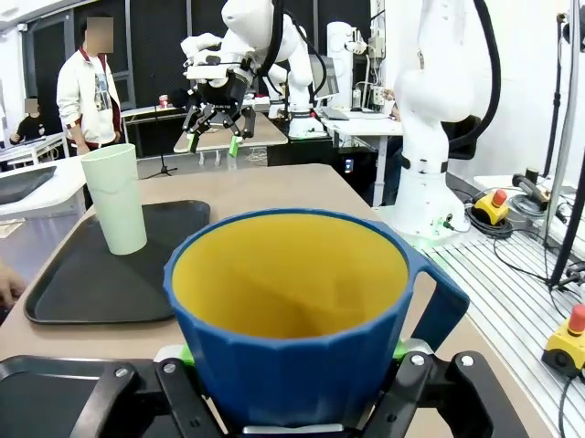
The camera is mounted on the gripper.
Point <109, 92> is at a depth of 69.5 in.
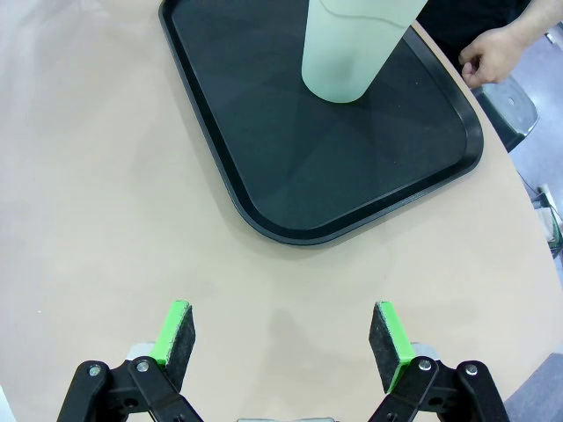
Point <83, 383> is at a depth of 3.0 in.
